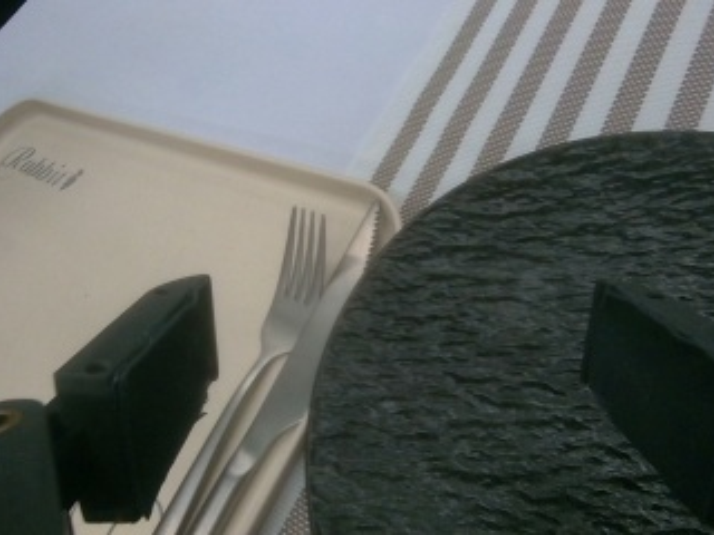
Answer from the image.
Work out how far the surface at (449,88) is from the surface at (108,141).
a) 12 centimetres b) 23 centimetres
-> b)
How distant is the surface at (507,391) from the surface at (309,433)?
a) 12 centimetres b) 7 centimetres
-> b)
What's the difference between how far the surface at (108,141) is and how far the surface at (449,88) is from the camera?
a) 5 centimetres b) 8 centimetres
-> b)
